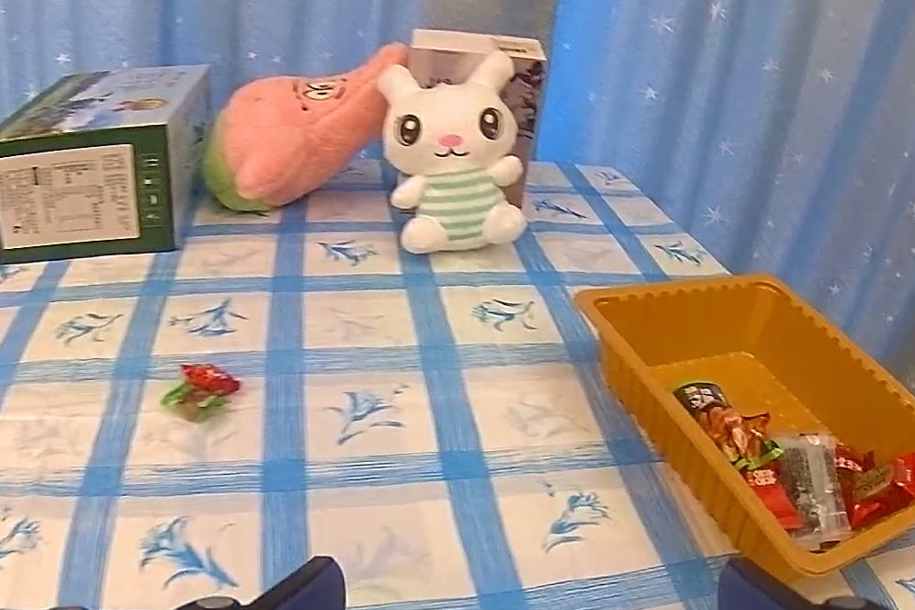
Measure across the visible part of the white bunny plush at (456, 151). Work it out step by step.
Physical size ≈ 11.5 cm
Opposite edges: (386, 158), (510, 147)
Apparent size = √((510 − 386)² + (158 − 147)²) = 124 px
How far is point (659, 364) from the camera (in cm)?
55.7
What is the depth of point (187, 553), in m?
0.347
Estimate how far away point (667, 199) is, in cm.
94.5
